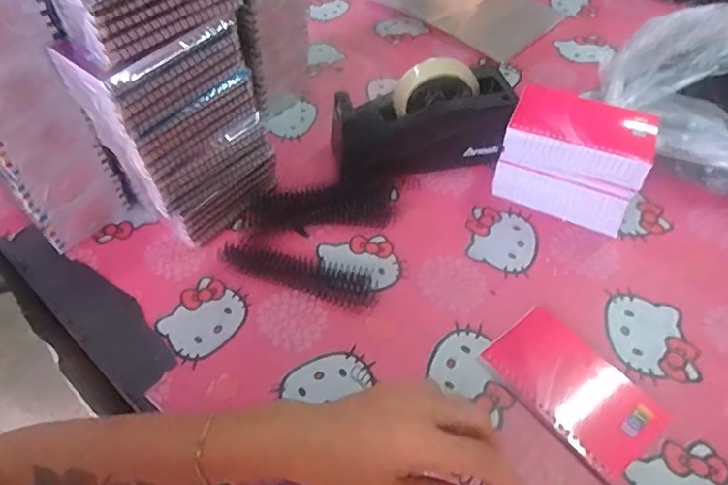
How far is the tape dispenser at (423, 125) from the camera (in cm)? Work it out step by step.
Endpoints: (331, 141), (516, 105)
Actual size ≈ 21.2 cm
Apparent size = √((516 - 331)² + (141 - 105)²) = 188 px
Focal length ≈ 550 px
Depth = focal length × actual size / apparent size = 550 × 21.2 / 188 = 62.0 cm
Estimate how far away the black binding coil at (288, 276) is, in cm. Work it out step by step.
Endpoints: (223, 249), (374, 297)
Actual size ≈ 15.8 cm
Apparent size = √((374 - 223)² + (297 - 249)²) = 158 px
Depth = focal length × actual size / apparent size = 550 × 15.8 / 158 = 55.0 cm
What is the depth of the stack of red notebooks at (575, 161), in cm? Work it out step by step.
Endpoints: (505, 131), (646, 177)
Actual size ≈ 15.4 cm
Apparent size = √((646 - 505)² + (177 - 131)²) = 148 px
Depth = focal length × actual size / apparent size = 550 × 15.4 / 148 = 57.2 cm
